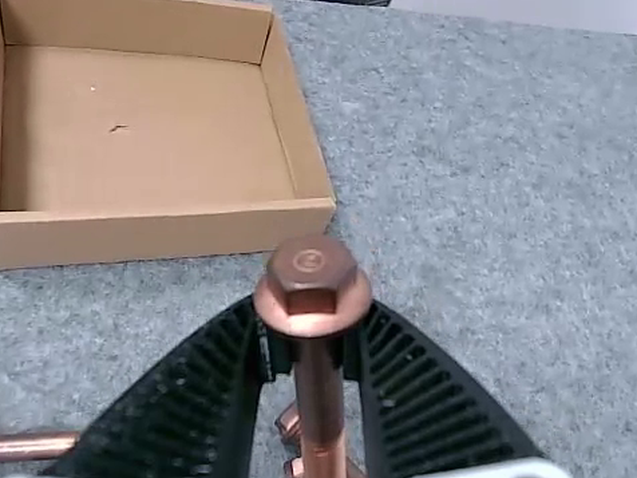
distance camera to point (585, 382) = 0.33 metres
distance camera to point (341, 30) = 0.48 metres
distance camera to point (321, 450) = 0.14 metres
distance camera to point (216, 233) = 0.30 metres
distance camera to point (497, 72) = 0.49 metres
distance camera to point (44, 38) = 0.36 metres
